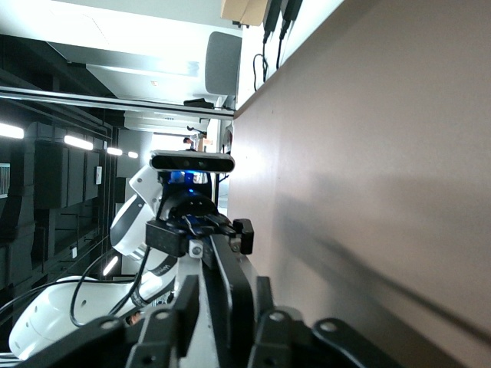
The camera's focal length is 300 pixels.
### how much sideways and how much vertical for the gripper to target the bar at (231, 268)
No need to be exact.
Right 2 mm, up 16 mm.

